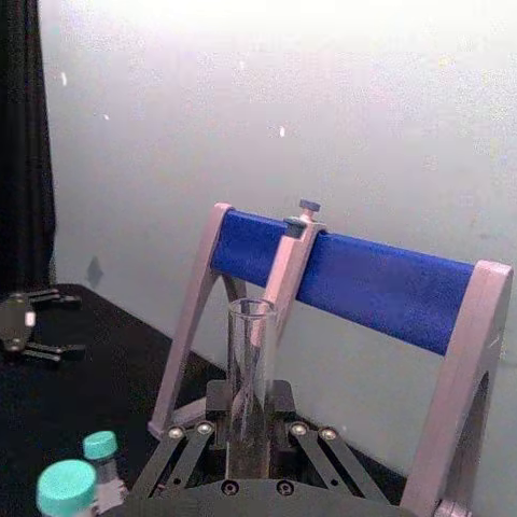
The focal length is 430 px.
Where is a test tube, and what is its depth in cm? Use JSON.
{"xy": [254, 442], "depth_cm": 14.2}
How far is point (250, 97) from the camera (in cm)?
56.7
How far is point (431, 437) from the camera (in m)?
0.298
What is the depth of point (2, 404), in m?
0.540
